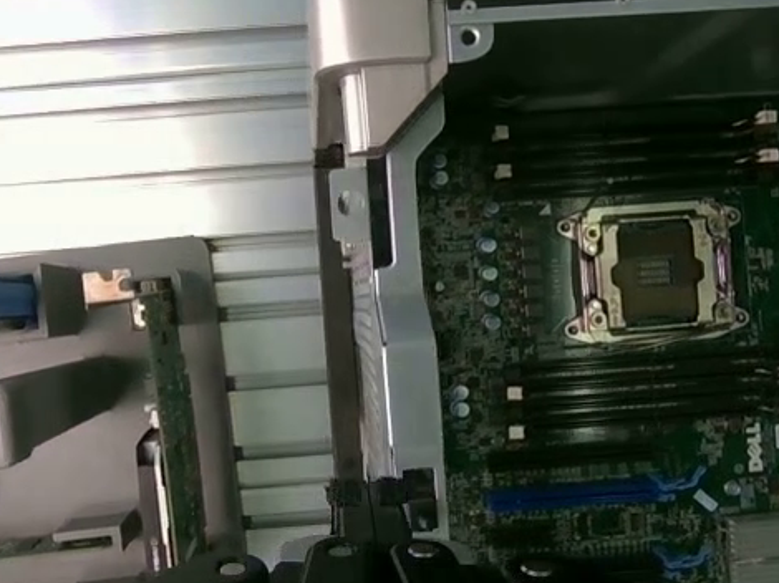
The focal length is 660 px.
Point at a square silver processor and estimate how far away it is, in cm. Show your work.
Pixel: (652, 275)
Endpoints: (576, 279), (730, 267)
Size in the image = √((730 - 576)² + (279 - 267)²) = 154 px
Physical size ≈ 8.5 cm
Distance = focal length × physical size / size in the image = 660 × 8.5 / 154 = 36.4 cm
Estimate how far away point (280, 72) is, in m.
0.373
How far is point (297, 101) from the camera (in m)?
0.373
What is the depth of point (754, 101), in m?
0.355
